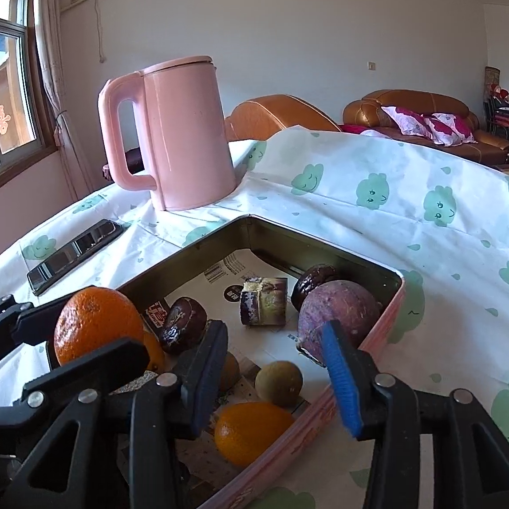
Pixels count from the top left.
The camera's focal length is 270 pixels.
Question: Suppose the image is rotated 180 degrees. Which of the small greenish-brown fruit located at <279, 382> or the small wrapped packet located at <263, 302> would end up nearer the bottom edge?
Answer: the small wrapped packet

Question: Compared with the spot now at the image centre, does the cloth located at <470, 227> slip out of the picture later or earlier when the camera turns right?
Answer: later

Question: Pushing it toward the image centre, which direction does the tin located at <396, 302> go: left or right?
Answer: left

